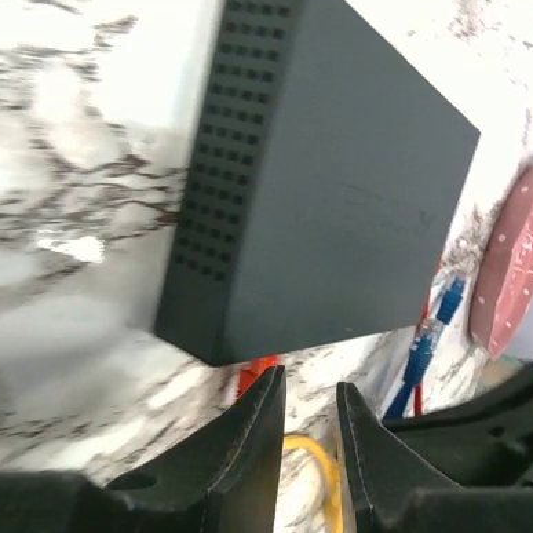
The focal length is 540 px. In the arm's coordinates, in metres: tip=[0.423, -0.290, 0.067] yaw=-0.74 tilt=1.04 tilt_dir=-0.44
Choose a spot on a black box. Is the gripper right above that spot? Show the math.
Black box: at (332, 161)
Going straight down, the gripper lands at: (252, 366)
Gap right in the picture ≈ 0.041 m
Gap up in the picture ≈ 0.048 m
Picture right, in the arm's axes = (cos(yaw), sin(yaw)) = (cos(-0.74), sin(-0.74)) = (0.738, -0.674)
Picture up, in the arm's axes = (-sin(yaw), cos(yaw)) = (0.674, 0.738)
Move = gap right × picture right + gap up × picture up = 0.041 × (0.738, -0.674) + 0.048 × (0.674, 0.738) = (0.063, 0.008) m
Goal = tip + move = (0.423, -0.290) + (0.063, 0.008) = (0.486, -0.282) m
Length of the move = √(0.063² + 0.008²) = 0.064 m
Lined up (within 0.02 m)? 0.064 ≥ 0.02, so no
